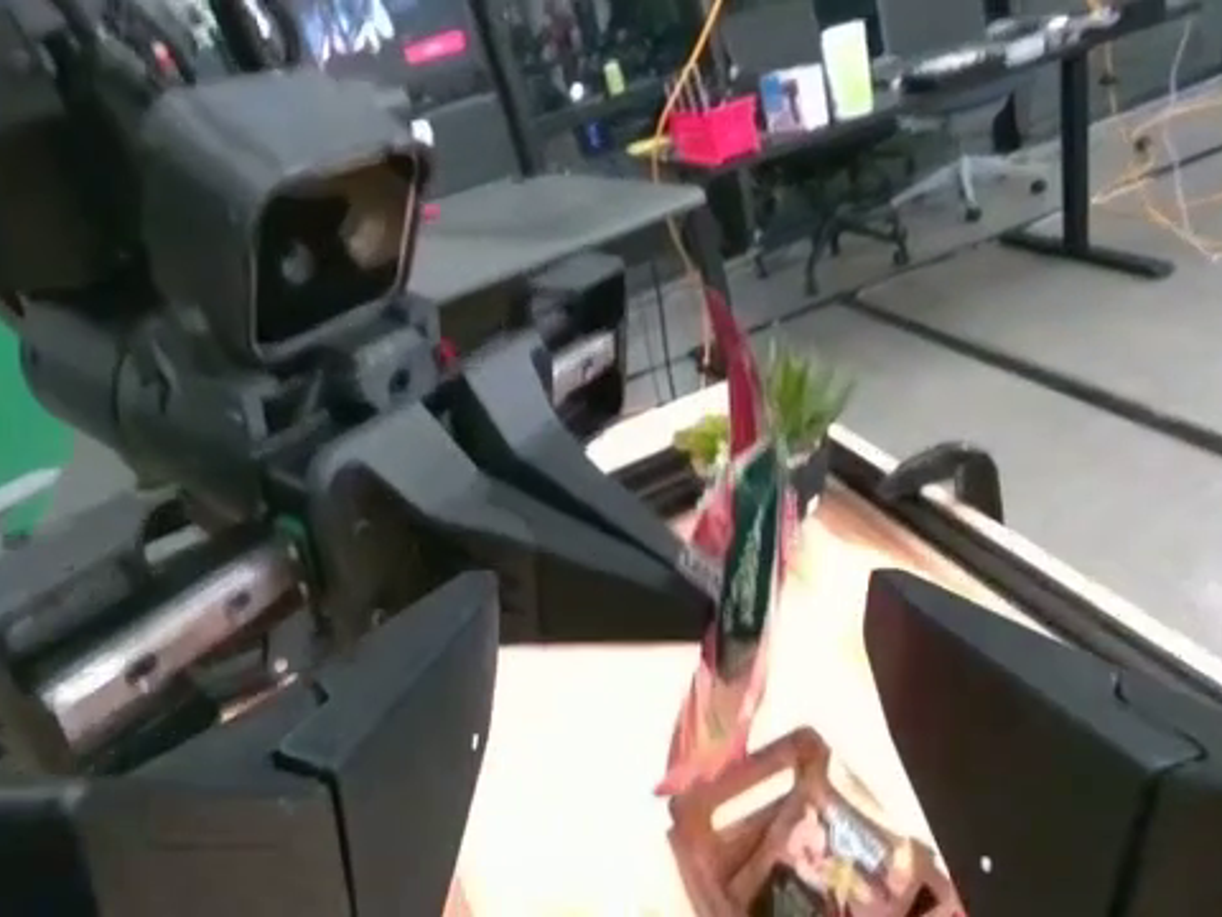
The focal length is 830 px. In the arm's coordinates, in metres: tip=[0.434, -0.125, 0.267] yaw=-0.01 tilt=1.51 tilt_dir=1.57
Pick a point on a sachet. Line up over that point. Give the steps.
Sachet: at (737, 551)
Where the gripper would land: (718, 659)
Offset right in the image ≈ 0.007 m
Offset up in the image ≈ 0.005 m
Image right, in the arm's axes = (cos(yaw), sin(yaw)) = (cos(-0.01), sin(-0.01)) = (1.000, -0.010)
Image up, in the arm's axes = (-sin(yaw), cos(yaw)) = (0.010, 1.000)
Move = offset right × image right + offset up × image up = 0.007 × (1.000, -0.010) + 0.005 × (0.010, 1.000) = (0.007, 0.005) m
Goal = tip + move = (0.434, -0.125) + (0.007, 0.005) = (0.441, -0.120) m
Distance to move = √(0.007² + 0.005²) = 0.009 m
Lined up already (within 0.02 m)? 0.009 < 0.02, so yes
